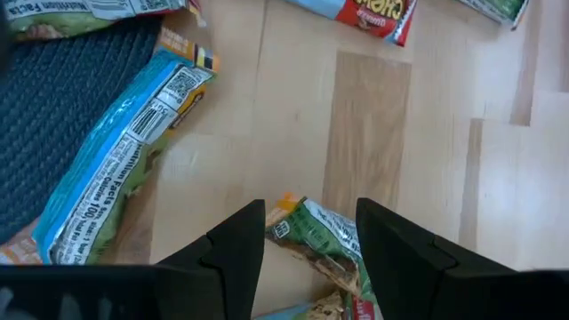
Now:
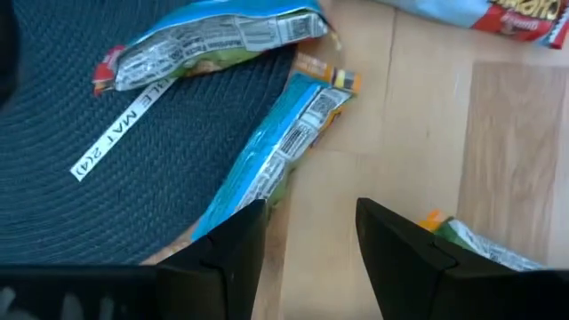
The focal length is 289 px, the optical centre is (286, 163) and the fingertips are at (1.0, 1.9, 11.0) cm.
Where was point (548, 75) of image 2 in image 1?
[398, 69]
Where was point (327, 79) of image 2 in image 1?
[190, 57]
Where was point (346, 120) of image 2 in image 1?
[213, 101]
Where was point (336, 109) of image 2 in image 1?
[196, 89]
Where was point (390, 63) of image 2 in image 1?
[261, 47]
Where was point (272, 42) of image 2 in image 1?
[123, 10]
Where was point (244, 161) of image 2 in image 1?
[91, 143]
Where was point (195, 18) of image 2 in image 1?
out of view
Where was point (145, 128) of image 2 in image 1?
out of view
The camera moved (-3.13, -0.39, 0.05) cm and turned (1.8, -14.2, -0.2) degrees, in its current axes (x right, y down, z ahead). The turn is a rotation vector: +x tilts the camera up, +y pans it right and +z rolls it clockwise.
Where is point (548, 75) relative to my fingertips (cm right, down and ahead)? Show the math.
In image 1: (398, 69)
Lens distortion: small
Without the rotation = (398, 69) rotated by (-1.8, 14.2, 0.2) degrees = (490, 67)
Shift in x = 490 - 548 = -58 px
Pixels from centre = 490 - 286 = 204 px
Depth = (focal length × move right - pixels from centre × move ahead) / shift = (289 × (-3.13) - 204 × 0.05) / (-58) = (-904.57 - 10.2) / (-58) = -914.77 / (-58) = 15.8 cm
Right of the camera ≈ 14.6 cm
Down from the camera ≈ -4.9 cm
From the fingertips = (right, down, depth) - fingertips = (14.6, -4.9, 15.8) - (1.0, 1.9, 11.0) = (13.6, -6.8, 4.8) cm
Would the fingertips close on that exact spot? no
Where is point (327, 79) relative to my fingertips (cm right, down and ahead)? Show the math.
In image 1: (190, 57)
Lens distortion: small
Without the rotation = (190, 57) rotated by (-1.8, 14.2, 0.2) degrees = (266, 72)
Shift in x = 266 - 327 = -61 px
Pixels from centre = 266 - 286 = -20 px
Depth = (focal length × move right - pixels from centre × move ahead) / shift = (289 × (-3.13) - (-20) × 0.05) / (-61) = (-904.57 - (-1)) / (-61) = -903.57 / (-61) = 14.8 cm
Right of the camera = (x - centre x) × depth / focal length = (327 - 286) × 14.8 / 289 = 2.1 cm
Down from the camera = (y - centre y) × depth / focal length = (79 - 163) × 14.8 / 289 = -4.3 cm
From the fingertips = (right, down, depth) - fingertips = (2.1, -4.3, 14.8) - (1.0, 1.9, 11.0) = (1.1, -6.2, 3.8) cm
Would the fingertips close on that exact spot? no
